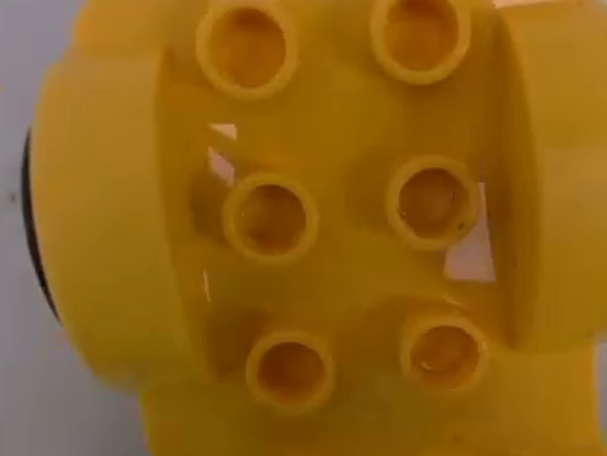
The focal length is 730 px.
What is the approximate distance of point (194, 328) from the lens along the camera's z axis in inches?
2.71

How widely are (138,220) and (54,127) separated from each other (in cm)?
1.1

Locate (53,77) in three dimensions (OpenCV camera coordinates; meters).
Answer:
(-0.022, -0.013, 0.068)

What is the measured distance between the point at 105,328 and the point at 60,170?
0.014m

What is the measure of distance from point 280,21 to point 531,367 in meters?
0.042

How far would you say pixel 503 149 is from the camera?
0.069m

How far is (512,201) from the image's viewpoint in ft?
0.222

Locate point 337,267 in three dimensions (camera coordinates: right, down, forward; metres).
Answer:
(0.003, 0.004, 0.073)

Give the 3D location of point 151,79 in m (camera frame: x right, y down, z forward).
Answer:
(-0.013, -0.013, 0.066)

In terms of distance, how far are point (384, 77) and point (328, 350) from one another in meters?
0.027

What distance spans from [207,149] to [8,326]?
4.6cm

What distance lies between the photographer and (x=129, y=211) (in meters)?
0.063

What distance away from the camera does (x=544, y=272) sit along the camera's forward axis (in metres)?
0.064

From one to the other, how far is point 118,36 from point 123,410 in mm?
52

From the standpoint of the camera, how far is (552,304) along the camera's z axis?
66 millimetres

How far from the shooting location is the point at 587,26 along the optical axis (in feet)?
0.214

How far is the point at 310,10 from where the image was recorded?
2.74 inches

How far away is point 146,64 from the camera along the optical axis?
67 millimetres
